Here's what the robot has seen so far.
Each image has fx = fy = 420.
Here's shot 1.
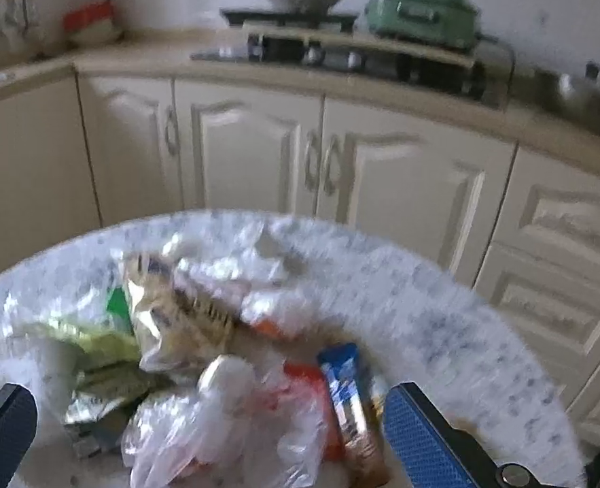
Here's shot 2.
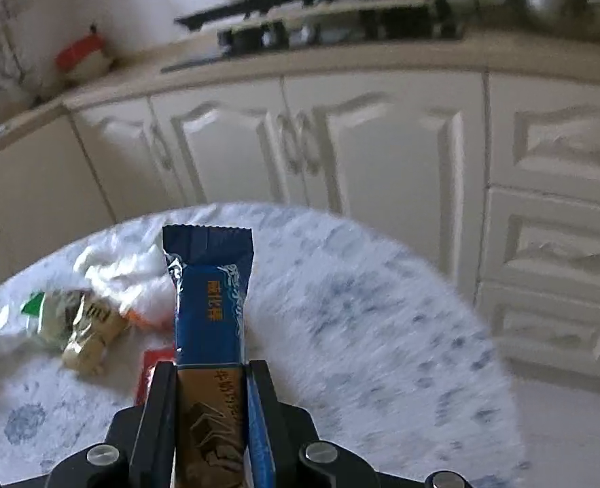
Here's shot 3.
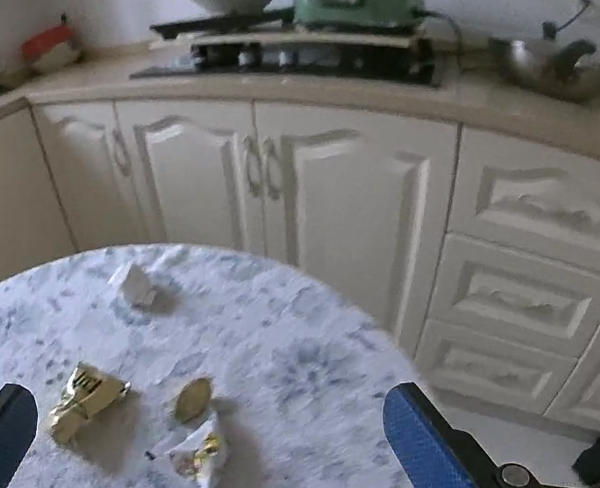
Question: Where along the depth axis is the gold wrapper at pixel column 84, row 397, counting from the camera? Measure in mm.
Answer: 258 millimeters

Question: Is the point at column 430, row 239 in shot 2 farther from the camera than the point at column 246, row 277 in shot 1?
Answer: yep

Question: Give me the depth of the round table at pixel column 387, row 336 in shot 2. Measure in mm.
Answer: 263 millimeters

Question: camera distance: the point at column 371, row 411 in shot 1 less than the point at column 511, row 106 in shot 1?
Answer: yep

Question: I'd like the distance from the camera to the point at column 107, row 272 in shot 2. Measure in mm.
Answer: 325 millimeters

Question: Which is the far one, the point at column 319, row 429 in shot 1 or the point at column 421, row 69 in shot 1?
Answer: the point at column 421, row 69 in shot 1

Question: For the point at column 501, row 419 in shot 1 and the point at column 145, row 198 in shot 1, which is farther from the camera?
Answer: the point at column 145, row 198 in shot 1

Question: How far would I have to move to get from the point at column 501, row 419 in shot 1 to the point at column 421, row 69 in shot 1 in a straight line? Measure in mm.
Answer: 872 millimeters

